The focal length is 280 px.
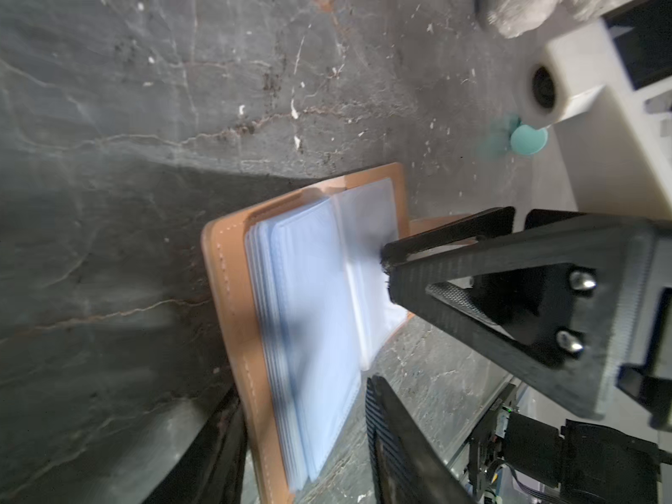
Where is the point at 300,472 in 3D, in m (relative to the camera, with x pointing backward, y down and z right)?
(-0.107, 0.076, -0.014)

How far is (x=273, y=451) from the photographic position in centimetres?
9.7

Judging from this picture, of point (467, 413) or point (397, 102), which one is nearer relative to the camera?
point (397, 102)

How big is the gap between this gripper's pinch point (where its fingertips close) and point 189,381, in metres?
0.04

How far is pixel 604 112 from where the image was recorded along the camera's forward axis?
12.5 centimetres

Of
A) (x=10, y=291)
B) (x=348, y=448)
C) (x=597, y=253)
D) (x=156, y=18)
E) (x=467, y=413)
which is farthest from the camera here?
(x=467, y=413)

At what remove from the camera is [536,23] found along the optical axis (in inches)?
11.77

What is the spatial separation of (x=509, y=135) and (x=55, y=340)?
1.767ft

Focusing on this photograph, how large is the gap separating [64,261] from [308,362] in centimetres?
8.5

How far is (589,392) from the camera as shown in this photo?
0.11 m

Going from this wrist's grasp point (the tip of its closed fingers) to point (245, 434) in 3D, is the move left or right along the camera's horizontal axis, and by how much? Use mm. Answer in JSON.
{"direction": "left", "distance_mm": 20}

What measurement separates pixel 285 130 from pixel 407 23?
151 mm

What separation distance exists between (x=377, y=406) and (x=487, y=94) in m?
0.39

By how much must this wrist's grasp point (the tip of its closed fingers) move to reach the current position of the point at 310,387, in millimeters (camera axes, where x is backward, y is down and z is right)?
(-17, 3, -1)

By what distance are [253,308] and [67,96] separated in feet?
0.25

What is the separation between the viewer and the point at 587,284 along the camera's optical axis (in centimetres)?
11.0

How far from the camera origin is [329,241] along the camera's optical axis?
0.435 ft

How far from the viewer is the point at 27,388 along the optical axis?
2.65 inches

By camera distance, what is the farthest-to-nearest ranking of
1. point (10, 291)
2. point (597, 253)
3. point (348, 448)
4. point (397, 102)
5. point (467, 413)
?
point (467, 413) > point (397, 102) > point (348, 448) > point (597, 253) > point (10, 291)

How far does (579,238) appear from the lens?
0.354 feet

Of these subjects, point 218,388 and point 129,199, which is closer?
point 129,199

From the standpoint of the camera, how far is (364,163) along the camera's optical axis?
17.3cm

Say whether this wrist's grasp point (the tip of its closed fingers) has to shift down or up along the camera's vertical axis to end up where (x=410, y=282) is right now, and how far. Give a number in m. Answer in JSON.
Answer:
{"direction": "up", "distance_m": 0.034}

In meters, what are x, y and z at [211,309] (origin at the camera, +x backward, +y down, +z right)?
(-0.104, 0.020, -0.047)

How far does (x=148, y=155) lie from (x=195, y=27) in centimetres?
4.8

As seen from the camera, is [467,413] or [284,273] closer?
[284,273]

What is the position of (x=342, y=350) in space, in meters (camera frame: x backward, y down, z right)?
(-0.143, 0.045, 0.003)
